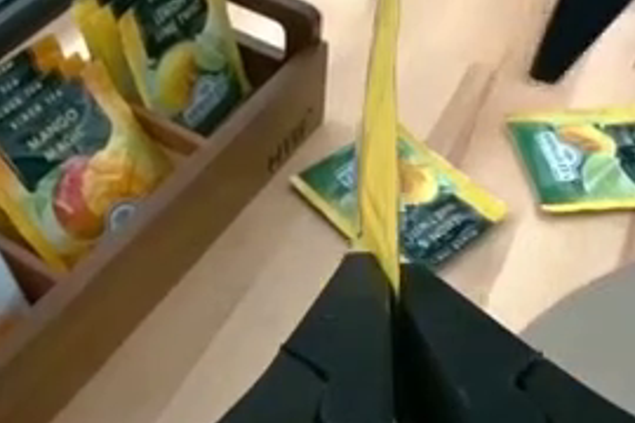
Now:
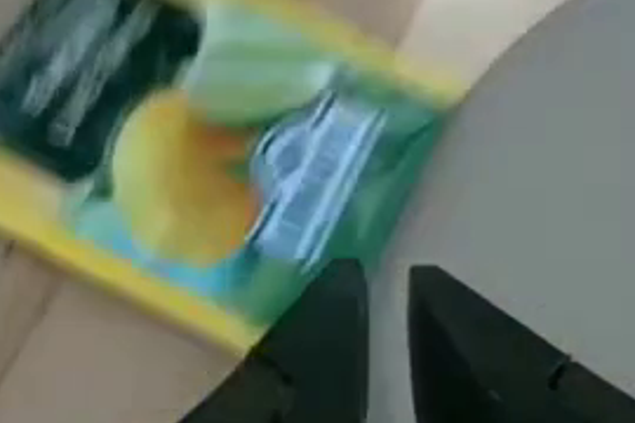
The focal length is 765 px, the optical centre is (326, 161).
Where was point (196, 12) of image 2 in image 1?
hidden
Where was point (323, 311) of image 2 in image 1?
on the gripper
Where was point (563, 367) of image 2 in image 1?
on the gripper
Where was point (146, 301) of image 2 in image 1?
out of view
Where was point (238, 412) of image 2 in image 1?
on the gripper
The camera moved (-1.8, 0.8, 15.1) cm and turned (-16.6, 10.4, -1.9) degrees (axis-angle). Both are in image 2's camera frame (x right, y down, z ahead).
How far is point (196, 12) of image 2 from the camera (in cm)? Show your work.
In image 1: hidden, so can't triangulate
Depth ≈ 14.9 cm
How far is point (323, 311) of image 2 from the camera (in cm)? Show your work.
In image 1: it moves with the camera, so can't triangulate
Depth ≈ 8.8 cm
